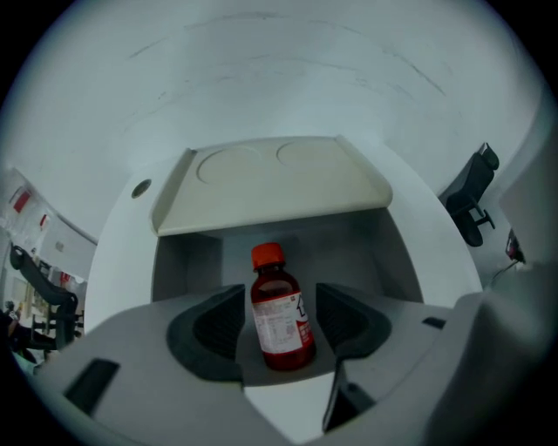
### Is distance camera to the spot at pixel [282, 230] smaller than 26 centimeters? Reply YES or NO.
YES

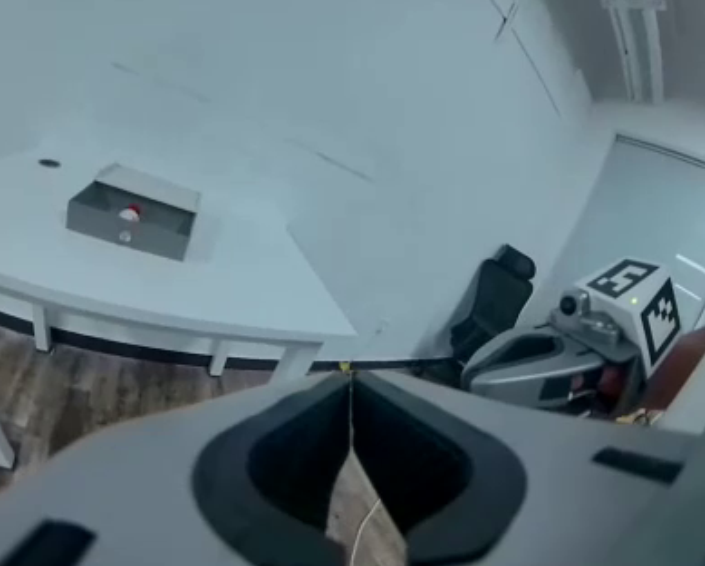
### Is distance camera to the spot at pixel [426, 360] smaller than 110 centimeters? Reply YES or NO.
NO

